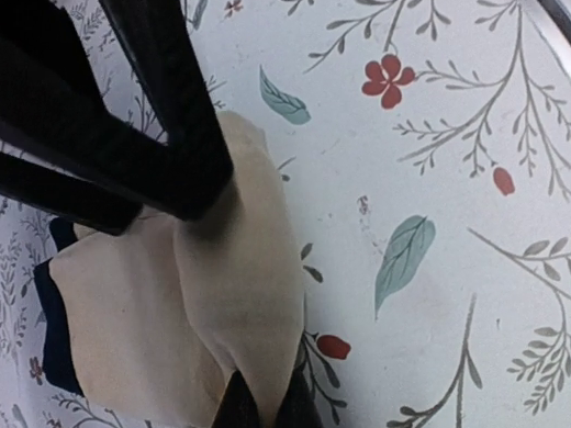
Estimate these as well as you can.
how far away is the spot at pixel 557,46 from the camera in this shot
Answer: Looks like 0.09 m.
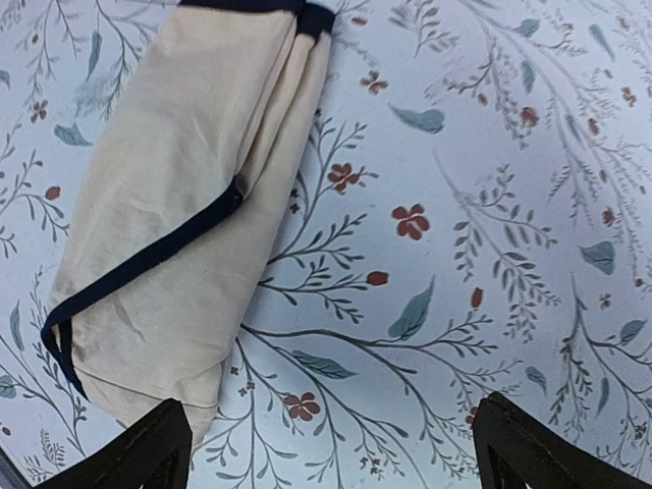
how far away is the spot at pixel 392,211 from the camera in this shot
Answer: Looks like 0.15 m.
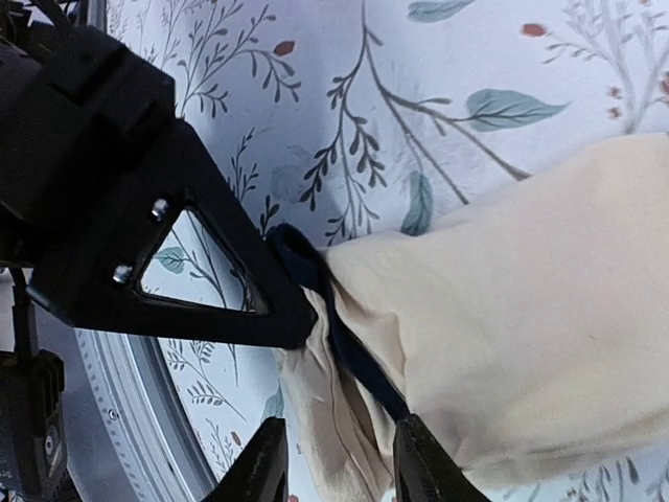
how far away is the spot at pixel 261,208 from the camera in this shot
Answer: Looks like 0.14 m.
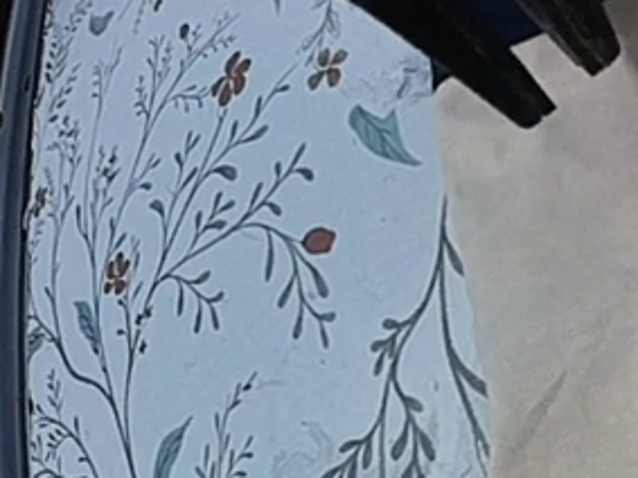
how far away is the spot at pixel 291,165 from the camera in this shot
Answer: Looks like 0.22 m.
